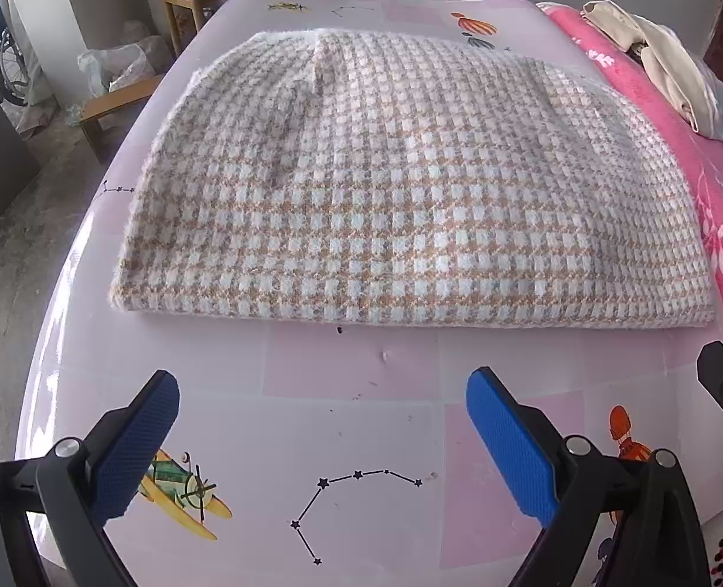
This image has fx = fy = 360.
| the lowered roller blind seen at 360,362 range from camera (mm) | lowered roller blind not found |
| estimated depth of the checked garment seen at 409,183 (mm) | 202 |
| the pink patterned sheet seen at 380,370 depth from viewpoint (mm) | 194 |
